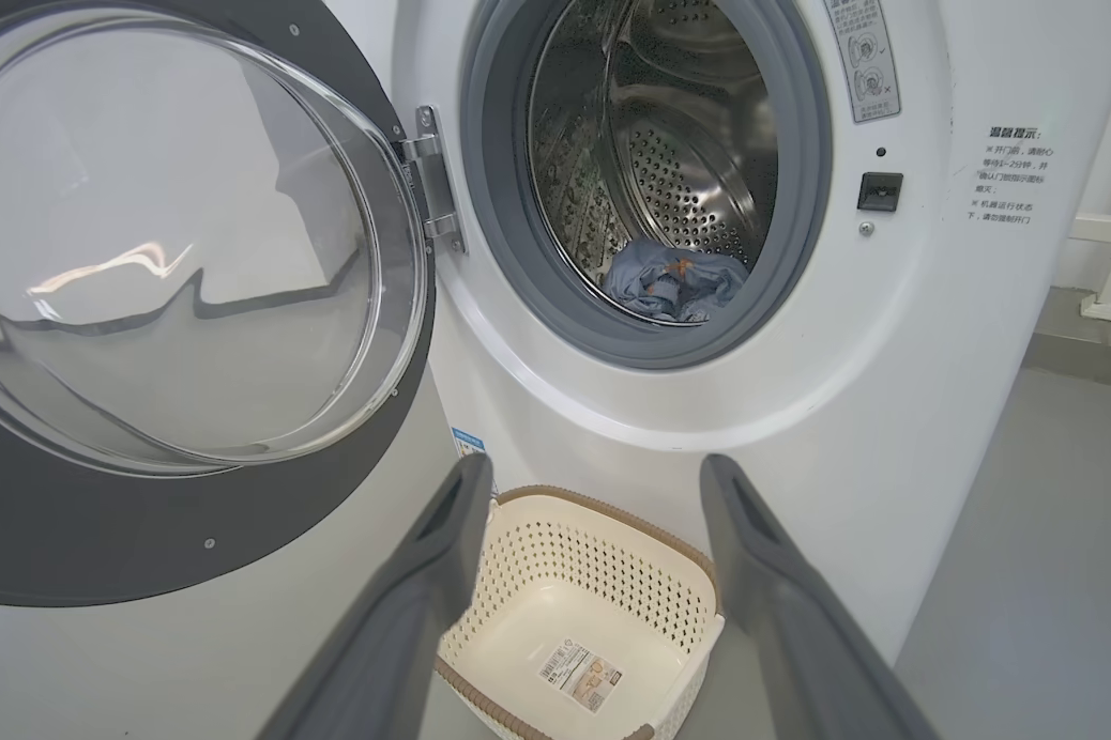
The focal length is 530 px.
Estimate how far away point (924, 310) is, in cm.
29.0
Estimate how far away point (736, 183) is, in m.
0.639
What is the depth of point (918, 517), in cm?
34.8
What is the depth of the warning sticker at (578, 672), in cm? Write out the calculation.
Actual size ≈ 6.9 cm
Edges: (552, 654), (609, 693)
Apparent size = √((609 - 552)² + (693 - 654)²) = 69 px
Depth = focal length · actual size / apparent size = 530 · 6.9 / 69 = 53.0 cm
